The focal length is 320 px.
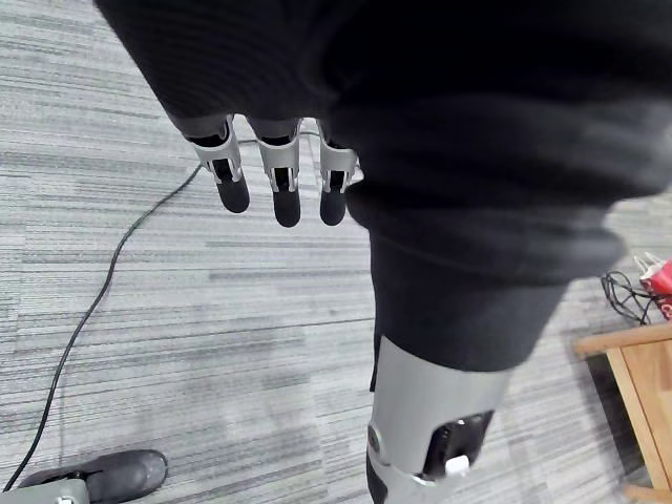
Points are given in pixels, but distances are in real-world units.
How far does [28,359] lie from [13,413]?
0.08m

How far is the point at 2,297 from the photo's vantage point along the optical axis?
0.52 m

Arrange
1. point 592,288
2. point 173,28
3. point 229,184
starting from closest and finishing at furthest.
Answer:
point 173,28 < point 229,184 < point 592,288

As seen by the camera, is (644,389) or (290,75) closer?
(290,75)

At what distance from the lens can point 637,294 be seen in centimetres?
120.9

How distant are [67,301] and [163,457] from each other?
31.2 cm

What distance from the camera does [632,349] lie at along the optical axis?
82.6 cm

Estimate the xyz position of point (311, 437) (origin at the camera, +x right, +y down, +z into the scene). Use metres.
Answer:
(-0.060, 0.334, 0.602)

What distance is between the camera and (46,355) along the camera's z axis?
20.28 inches

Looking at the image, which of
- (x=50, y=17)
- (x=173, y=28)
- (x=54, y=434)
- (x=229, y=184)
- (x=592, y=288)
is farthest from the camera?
(x=592, y=288)

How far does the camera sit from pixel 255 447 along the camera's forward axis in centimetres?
56.1

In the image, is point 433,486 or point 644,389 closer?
point 433,486

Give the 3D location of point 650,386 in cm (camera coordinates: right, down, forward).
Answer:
(78.8, 32.0, 79.4)

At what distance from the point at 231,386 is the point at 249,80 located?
60.6cm

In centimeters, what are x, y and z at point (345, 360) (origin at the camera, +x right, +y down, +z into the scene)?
(0.7, 21.2, 67.8)

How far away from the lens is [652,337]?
2.581ft

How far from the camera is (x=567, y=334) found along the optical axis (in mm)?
1004

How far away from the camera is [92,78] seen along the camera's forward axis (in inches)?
27.75

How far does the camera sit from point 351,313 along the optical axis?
0.72m

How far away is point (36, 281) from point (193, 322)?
0.27 metres

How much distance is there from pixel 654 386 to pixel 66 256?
1.35 m

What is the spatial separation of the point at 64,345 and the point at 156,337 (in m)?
0.14
